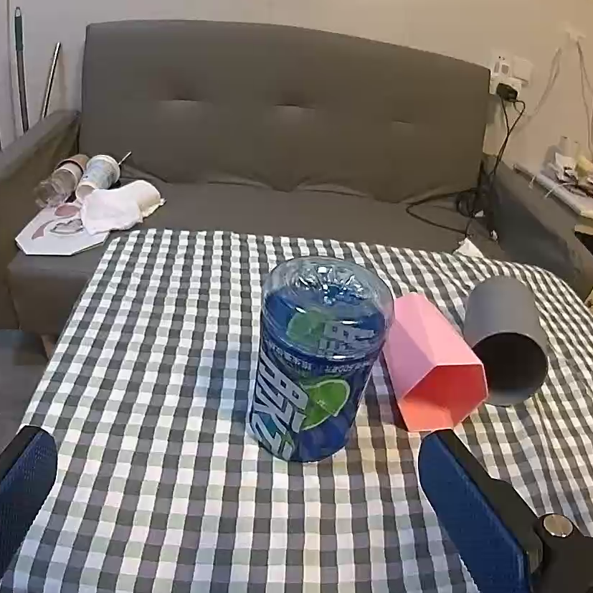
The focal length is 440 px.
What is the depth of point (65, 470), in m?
0.235
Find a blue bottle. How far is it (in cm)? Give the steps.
Location: (326, 311)
Endpoints: (258, 352), (371, 367)
Size in pixels = sqrt((371 - 258)**2 + (367 - 352)**2) = 114 px
Real size ~ 5.9 cm
Depth = focal length * real size / size in pixels = 440 * 5.9 / 114 = 22.8 cm
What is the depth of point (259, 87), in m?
1.055
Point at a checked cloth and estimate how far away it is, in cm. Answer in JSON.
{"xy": [171, 528], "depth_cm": 21.4}
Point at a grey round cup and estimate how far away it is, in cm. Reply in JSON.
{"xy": [505, 350], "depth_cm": 32.6}
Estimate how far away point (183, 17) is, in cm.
103.7
